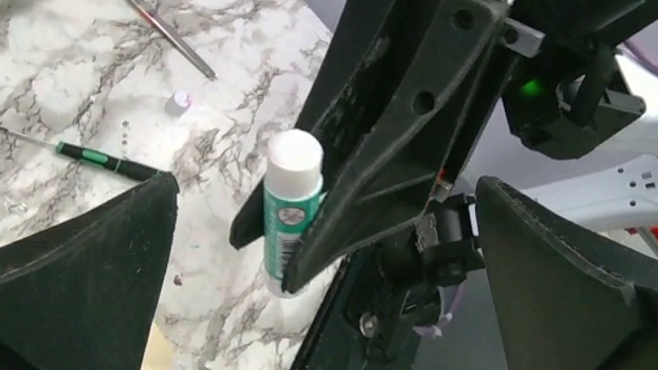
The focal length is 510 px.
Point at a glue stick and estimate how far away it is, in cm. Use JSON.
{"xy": [295, 152], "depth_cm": 16.2}
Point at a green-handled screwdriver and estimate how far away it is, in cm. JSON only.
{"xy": [130, 169], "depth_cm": 45.4}
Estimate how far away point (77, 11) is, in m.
0.50
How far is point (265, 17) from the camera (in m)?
0.70
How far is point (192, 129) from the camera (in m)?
0.54
